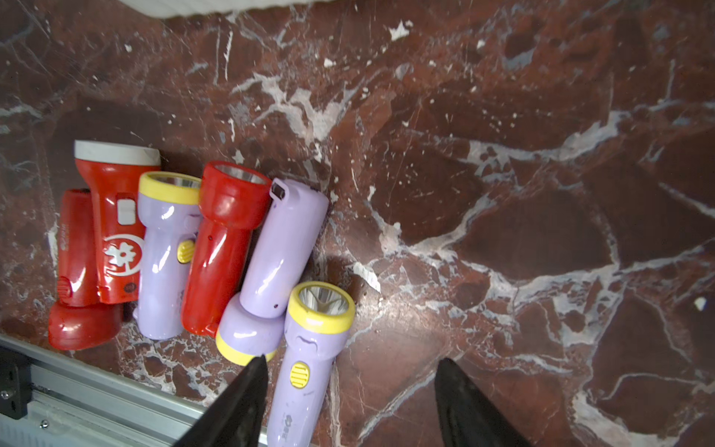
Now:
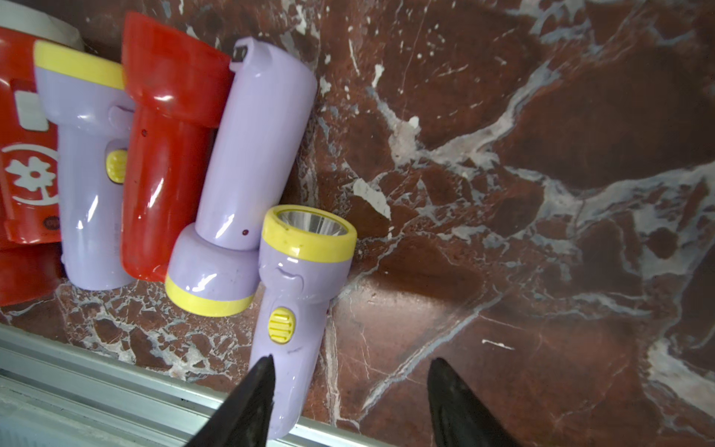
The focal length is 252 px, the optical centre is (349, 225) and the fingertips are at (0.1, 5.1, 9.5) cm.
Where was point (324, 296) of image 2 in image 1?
[331, 354]
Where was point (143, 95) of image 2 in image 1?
[211, 216]
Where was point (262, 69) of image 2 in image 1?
[293, 205]
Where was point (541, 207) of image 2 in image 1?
[488, 290]
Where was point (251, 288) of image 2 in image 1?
[277, 343]
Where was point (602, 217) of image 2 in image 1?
[532, 300]
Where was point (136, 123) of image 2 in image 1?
[204, 231]
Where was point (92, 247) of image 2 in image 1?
[160, 308]
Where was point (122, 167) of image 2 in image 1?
[188, 253]
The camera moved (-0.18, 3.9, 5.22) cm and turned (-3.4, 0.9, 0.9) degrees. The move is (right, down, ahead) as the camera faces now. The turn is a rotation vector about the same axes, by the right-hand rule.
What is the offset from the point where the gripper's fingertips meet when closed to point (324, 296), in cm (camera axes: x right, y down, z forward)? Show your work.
In image 1: (331, 354)
Lens distortion: small, but non-square pixels can throw off triangulation
Depth by eye ~ 11.6 cm
Right of the camera ~ -1.1 cm
Down from the camera ~ 3.1 cm
Offset = (right, down, depth) - fingertips = (-1.1, 3.1, 11.6) - (0.1, 5.1, 9.5) = (-1.2, -2.0, 2.1) cm
Between the fingers? no
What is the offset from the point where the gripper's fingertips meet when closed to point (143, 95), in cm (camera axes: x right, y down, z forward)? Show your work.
In image 1: (211, 216)
Lens distortion: small
Corrected for the turn = (211, 216) rotated by (3.4, -0.9, -0.9) degrees = (205, 203)
Parallax in y = 203 - 95 = 108 px
Pixels from centre = 203 - 225 = -22 px
Depth = (focal length * move down - pixels from centre * move ahead) / parallax = (252 * 3.9 - (-22) * 5.22) / 108 = (982.8 - (-114.84)) / 108 = 1097.64 / 108 = 10.2 cm
Right of the camera ~ -8.3 cm
Down from the camera ~ -4.9 cm
Offset = (right, down, depth) - fingertips = (-8.3, -4.9, 10.2) - (0.1, 5.1, 9.5) = (-8.4, -10.0, 0.7) cm
Between the fingers? no
